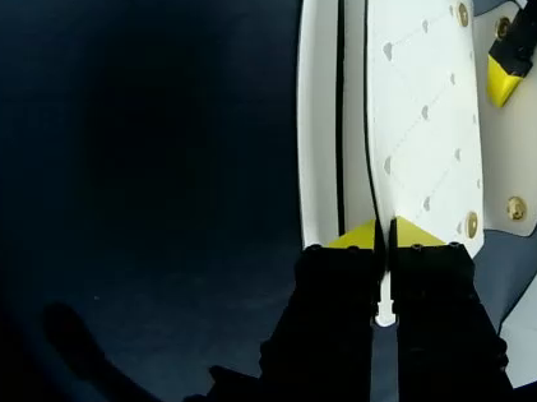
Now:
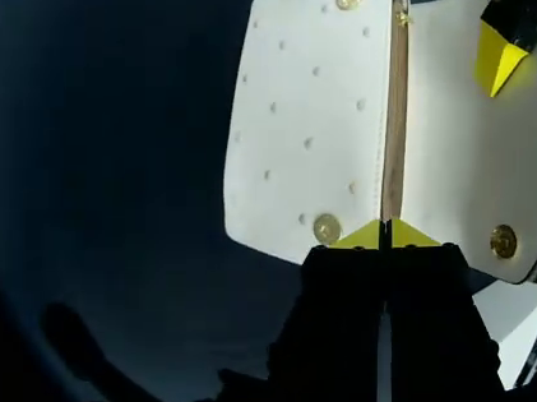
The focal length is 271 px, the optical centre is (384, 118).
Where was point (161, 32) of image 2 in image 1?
out of view
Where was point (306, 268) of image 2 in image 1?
on the gripper
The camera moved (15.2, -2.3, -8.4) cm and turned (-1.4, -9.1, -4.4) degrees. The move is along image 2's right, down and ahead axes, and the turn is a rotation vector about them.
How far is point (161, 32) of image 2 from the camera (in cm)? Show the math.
Same point in image 1: out of view, so can't triangulate
Depth ~ 19.6 cm
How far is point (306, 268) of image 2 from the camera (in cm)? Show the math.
Same point in image 1: it moves with the camera, so can't triangulate
Depth ~ 7.4 cm
